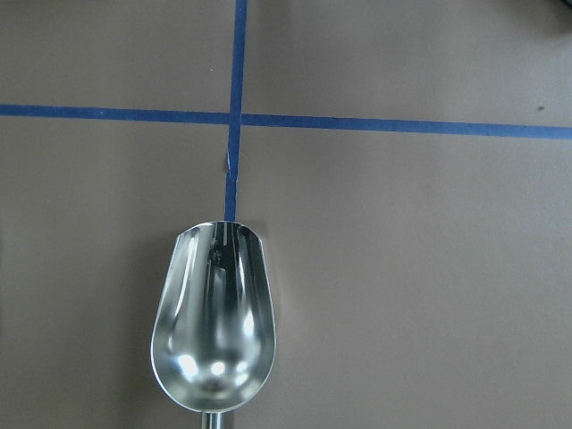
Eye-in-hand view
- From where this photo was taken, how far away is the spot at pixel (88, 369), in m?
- About 0.370 meters
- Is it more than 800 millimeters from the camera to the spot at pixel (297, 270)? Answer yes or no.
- No
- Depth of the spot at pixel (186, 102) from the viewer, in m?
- About 0.362 meters
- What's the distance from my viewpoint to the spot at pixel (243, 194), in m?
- About 0.361 meters
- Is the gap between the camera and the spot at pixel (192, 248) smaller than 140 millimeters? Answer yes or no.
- No
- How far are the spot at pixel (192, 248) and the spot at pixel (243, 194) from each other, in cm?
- About 6.3 centimeters
